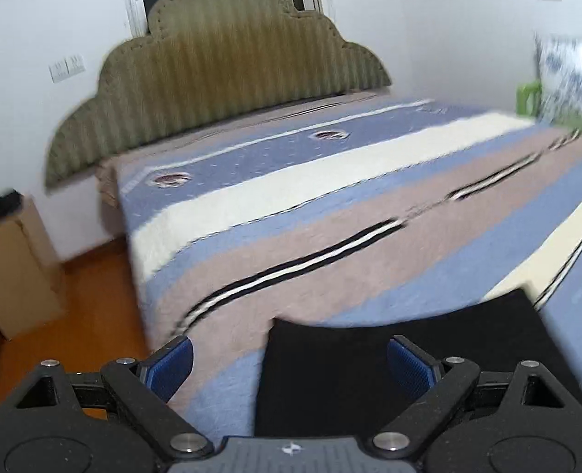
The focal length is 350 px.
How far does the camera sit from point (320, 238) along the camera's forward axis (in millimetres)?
522

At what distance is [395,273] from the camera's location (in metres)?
0.417

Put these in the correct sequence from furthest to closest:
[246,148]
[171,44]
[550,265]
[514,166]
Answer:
[171,44]
[246,148]
[514,166]
[550,265]

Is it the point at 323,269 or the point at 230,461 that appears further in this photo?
the point at 323,269

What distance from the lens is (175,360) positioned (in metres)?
0.113

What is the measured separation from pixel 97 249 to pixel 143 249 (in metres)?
1.262

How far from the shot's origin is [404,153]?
0.855m

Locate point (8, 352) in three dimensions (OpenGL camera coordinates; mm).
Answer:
(-1242, -483, -1076)

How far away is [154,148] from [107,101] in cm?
39.2

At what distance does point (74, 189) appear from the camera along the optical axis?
4.912ft

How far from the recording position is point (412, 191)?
2.067 ft

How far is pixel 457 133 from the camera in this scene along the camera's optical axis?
3.235 ft

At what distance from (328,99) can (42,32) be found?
162.8cm

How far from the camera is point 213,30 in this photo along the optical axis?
5.028ft

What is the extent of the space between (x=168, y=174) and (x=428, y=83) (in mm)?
2060

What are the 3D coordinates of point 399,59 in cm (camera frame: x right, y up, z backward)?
(78.4, 129.9, -221.2)

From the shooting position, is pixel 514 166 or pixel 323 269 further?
pixel 514 166
